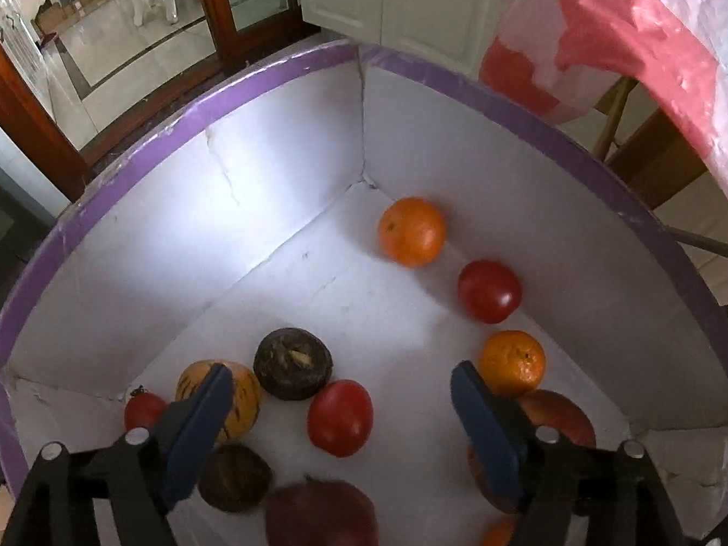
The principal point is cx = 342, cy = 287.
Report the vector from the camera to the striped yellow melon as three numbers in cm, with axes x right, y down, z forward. [-4.8, 5.2, 14.7]
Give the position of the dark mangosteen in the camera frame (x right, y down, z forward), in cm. [-2.6, 4.1, 16.0]
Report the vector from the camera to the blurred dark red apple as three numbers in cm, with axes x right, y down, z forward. [-0.9, 10.6, 11.0]
